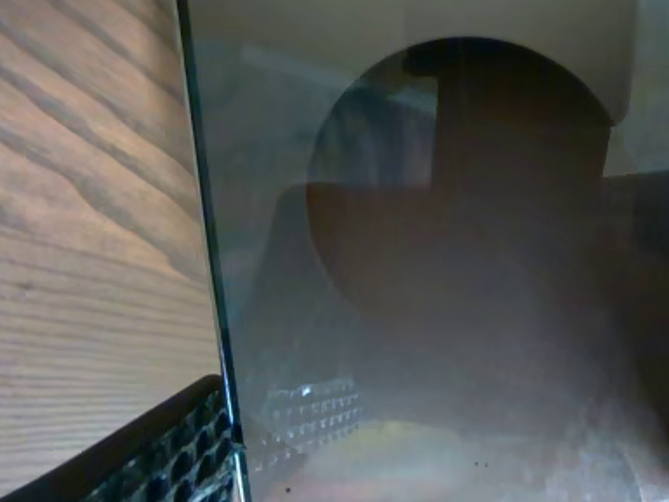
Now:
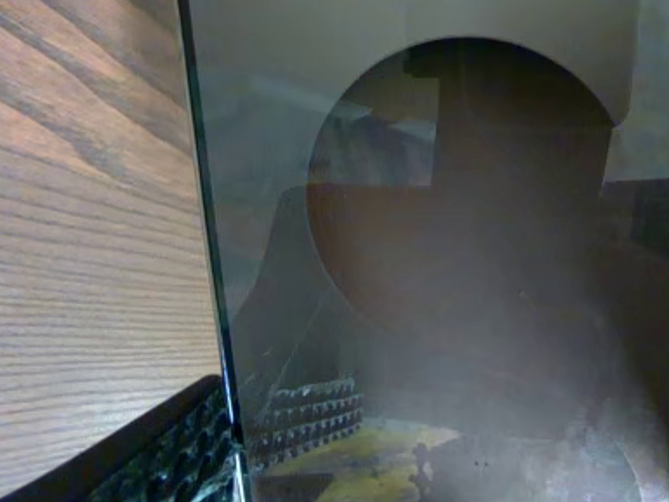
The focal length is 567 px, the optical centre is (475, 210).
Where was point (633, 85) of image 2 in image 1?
moved
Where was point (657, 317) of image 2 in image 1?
moved
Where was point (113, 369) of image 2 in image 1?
hidden
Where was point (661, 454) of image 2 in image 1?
moved
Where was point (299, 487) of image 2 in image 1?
moved
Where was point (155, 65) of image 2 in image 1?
hidden
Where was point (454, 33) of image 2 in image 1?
moved
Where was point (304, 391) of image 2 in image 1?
moved
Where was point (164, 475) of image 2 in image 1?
on the gripper
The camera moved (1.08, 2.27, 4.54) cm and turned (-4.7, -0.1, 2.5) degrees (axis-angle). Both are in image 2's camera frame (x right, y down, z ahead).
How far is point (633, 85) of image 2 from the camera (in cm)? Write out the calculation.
In image 1: it moved, so can't triangulate
Depth by eye ≈ 7.3 cm
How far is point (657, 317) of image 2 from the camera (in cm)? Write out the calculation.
In image 1: it moved, so can't triangulate
Depth by eye ≈ 8.1 cm
